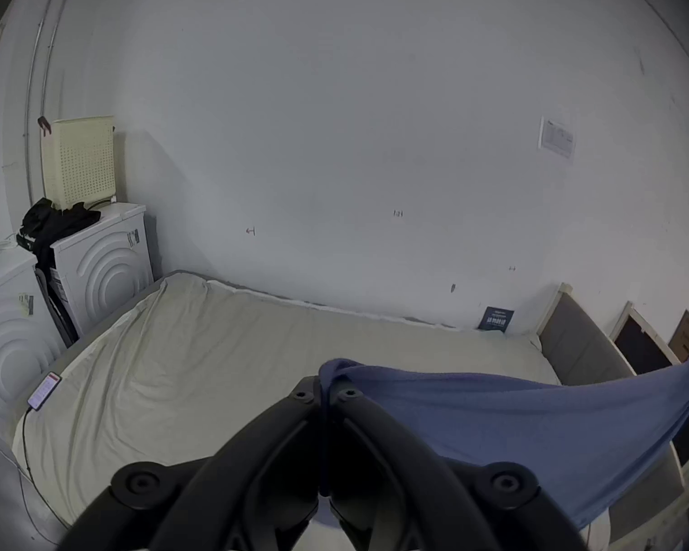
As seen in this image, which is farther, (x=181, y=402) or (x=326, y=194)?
(x=326, y=194)

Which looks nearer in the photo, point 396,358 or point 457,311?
point 396,358

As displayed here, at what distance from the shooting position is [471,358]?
0.972 meters

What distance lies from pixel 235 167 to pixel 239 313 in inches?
24.87

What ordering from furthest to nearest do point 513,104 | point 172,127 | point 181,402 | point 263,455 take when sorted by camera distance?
point 172,127 → point 513,104 → point 181,402 → point 263,455

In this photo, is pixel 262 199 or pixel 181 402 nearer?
pixel 181 402

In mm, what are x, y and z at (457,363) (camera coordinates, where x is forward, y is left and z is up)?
(940, -456, -351)

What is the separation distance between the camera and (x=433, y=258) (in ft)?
3.584

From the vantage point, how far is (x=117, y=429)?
1.386ft

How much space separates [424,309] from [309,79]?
3.707 ft

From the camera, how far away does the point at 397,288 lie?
1173 mm

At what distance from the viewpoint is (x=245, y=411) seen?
0.621m

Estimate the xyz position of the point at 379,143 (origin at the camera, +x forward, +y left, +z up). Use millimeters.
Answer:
(904, -143, 503)

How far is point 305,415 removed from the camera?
7.9 cm

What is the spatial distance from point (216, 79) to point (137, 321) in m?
1.074

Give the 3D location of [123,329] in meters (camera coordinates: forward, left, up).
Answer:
(0.711, 0.816, -0.217)

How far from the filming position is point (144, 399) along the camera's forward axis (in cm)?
53.7

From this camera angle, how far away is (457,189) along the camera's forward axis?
0.952 metres

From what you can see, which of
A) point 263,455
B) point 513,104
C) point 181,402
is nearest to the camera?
point 263,455

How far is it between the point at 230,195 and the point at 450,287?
1.098 m

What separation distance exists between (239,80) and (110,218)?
84.1 cm

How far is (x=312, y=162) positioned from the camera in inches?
37.80

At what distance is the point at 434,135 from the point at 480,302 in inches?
31.29
